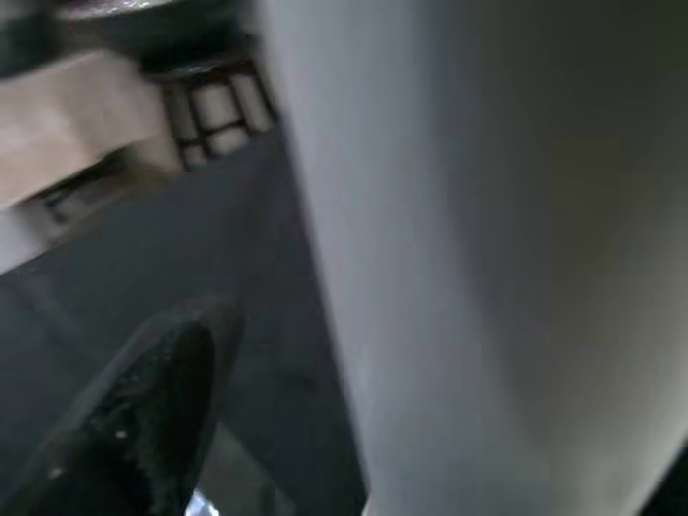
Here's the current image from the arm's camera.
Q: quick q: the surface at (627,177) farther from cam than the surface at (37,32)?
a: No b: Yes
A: a
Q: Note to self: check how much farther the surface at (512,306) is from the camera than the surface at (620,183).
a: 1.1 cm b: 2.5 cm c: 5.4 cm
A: b
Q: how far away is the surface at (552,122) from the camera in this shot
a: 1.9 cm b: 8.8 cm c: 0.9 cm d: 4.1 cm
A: d
